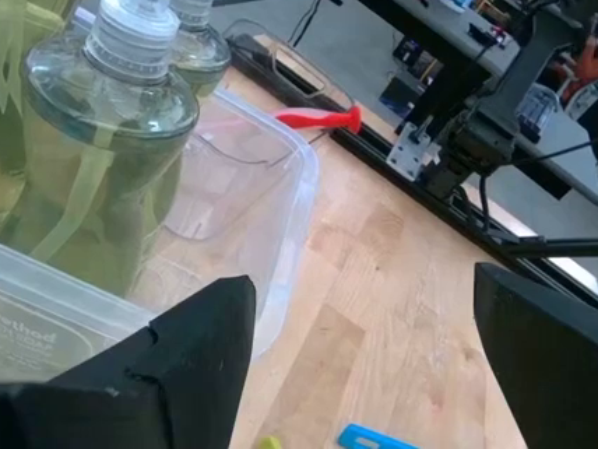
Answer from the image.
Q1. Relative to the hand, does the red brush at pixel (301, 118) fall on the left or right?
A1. left

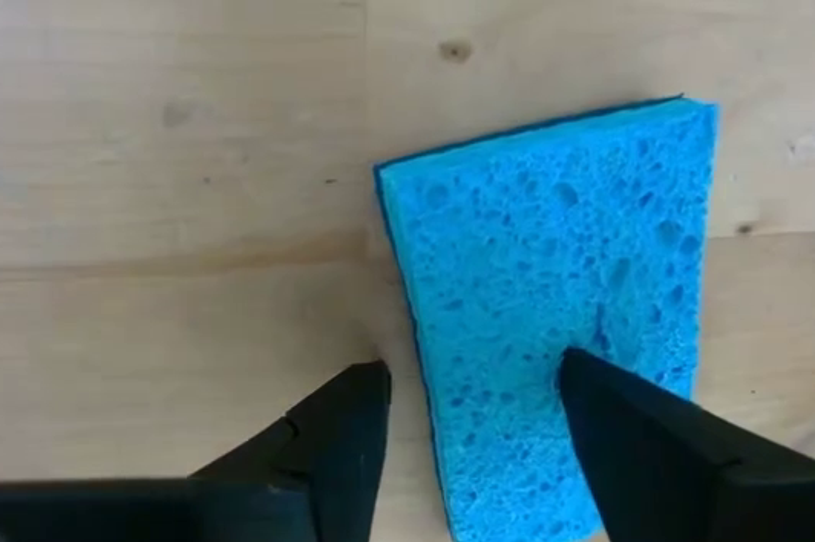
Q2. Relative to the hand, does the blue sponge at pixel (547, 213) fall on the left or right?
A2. right

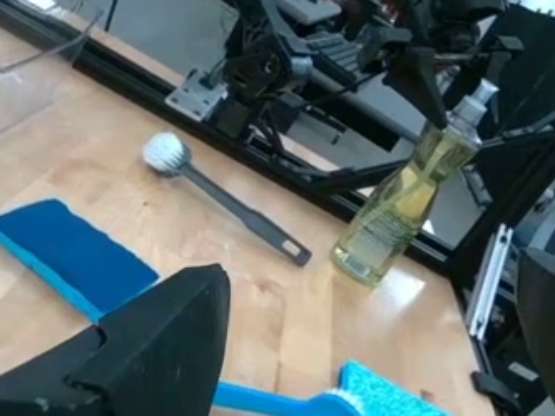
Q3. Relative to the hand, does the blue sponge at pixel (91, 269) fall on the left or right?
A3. left

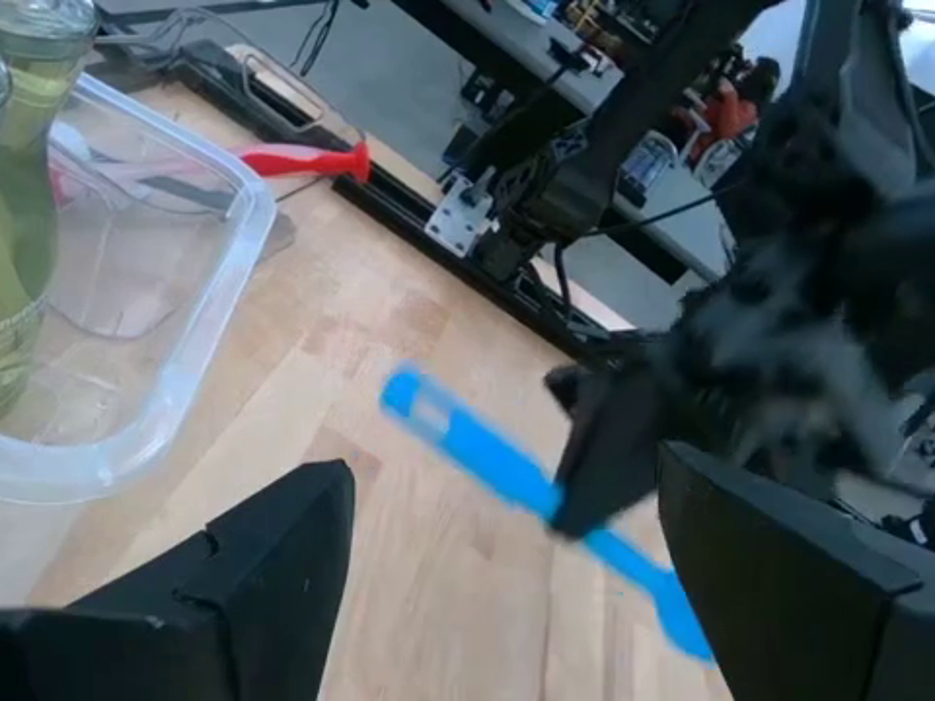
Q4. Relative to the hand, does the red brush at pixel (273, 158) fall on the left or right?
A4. left

